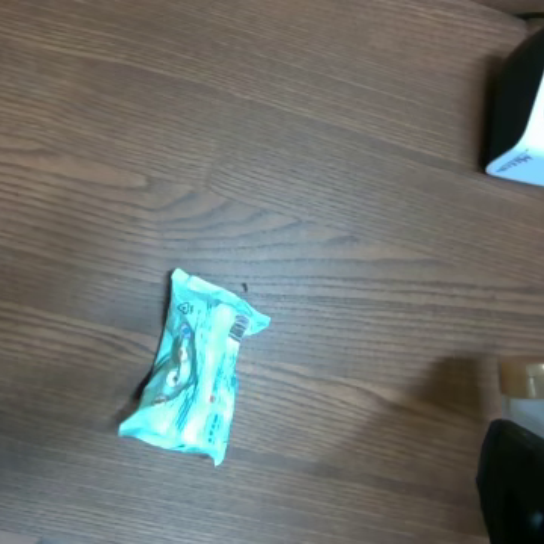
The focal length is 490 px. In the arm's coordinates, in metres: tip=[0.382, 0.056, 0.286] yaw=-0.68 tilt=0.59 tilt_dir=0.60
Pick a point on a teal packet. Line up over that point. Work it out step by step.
Teal packet: pixel (179, 422)
Spot straight below the gripper: (141, 356)
Error right in the image ≈ 0.026 m
Error up in the image ≈ -0.045 m
Image right, in the arm's axes = (cos(yaw), sin(yaw)) = (cos(-0.68), sin(-0.68)) = (0.778, -0.629)
Image up, in the arm's axes = (-sin(yaw), cos(yaw)) = (0.629, 0.778)
Move = error right * image right + error up * image up = 0.026 * (0.778, -0.629) + (-0.045) * (0.629, 0.778) = (-0.008, -0.051) m
Target = tip + move = (0.382, 0.056) + (-0.008, -0.051) = (0.374, 0.005) m
Distance to move = sqrt((-0.008)^2 + (-0.051)^2) = 0.052 m
Lined up before the move (within 0.02 m)? 0.052 >= 0.02, so no
